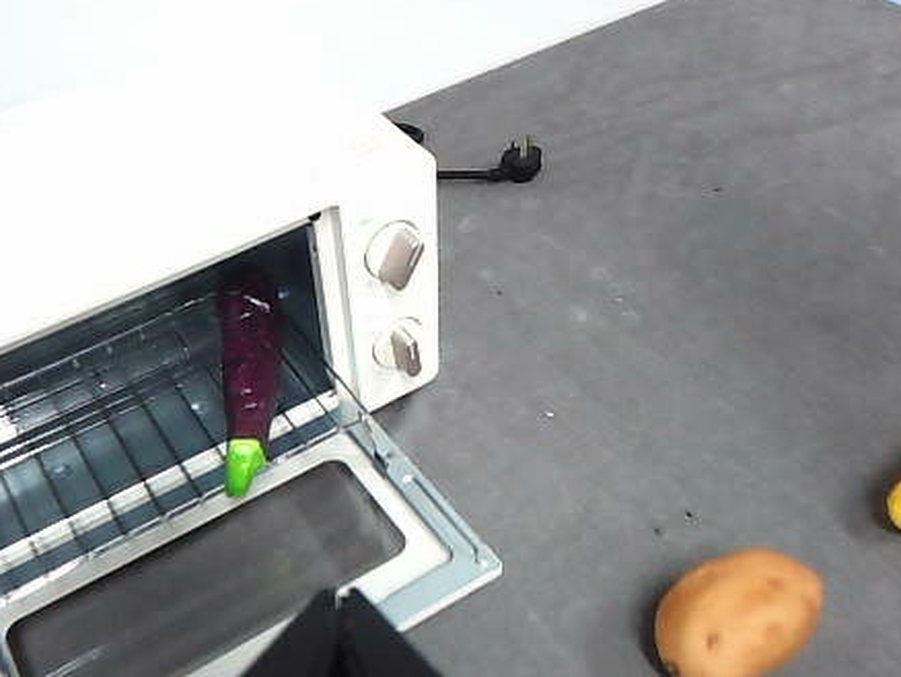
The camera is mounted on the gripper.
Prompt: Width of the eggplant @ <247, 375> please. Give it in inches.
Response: 1.3 in

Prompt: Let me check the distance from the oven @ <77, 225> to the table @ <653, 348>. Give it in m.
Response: 0.412 m

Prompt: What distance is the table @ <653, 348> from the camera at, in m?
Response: 0.678 m

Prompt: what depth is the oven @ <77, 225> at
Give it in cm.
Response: 49.4 cm

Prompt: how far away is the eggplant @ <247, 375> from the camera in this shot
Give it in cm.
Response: 53.9 cm

